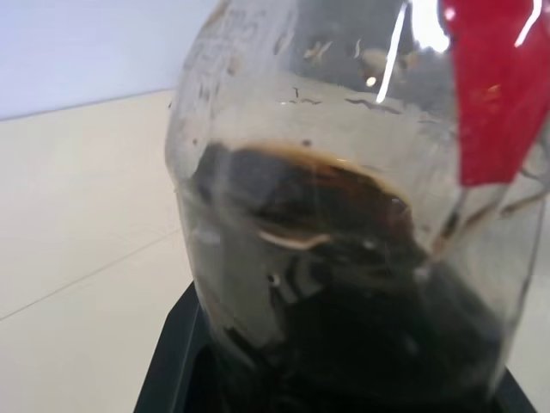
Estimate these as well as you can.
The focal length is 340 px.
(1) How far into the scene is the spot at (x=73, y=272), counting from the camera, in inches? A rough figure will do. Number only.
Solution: 11
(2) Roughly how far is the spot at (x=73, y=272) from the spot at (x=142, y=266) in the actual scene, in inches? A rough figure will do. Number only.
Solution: 2
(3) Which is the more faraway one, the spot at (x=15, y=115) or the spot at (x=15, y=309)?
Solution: spot at (x=15, y=115)
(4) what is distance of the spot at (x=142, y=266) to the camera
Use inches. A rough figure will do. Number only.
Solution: 11
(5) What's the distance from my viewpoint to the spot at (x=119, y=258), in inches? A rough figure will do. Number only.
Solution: 11
